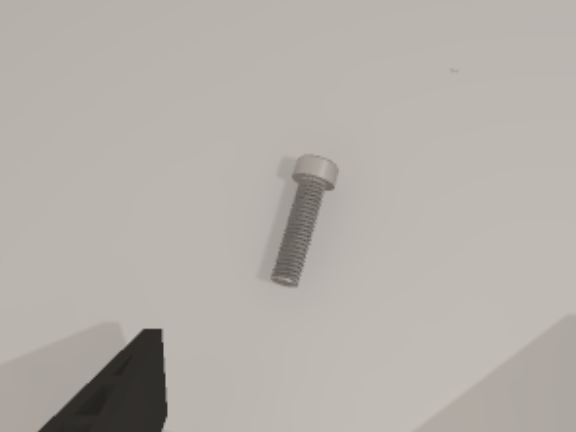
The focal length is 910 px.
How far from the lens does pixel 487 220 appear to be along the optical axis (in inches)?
7.71

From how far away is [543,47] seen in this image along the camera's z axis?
0.208 metres

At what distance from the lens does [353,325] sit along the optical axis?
19.0 centimetres

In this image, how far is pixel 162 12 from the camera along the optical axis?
21.0 cm

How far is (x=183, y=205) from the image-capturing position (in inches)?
7.75

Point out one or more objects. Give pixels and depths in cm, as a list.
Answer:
- bolt (302, 215): 18.9 cm

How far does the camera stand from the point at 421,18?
0.210m

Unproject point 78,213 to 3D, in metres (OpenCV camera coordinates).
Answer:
(-0.044, -0.001, 0.196)

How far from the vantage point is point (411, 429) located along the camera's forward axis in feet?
0.603

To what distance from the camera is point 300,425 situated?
0.184 m
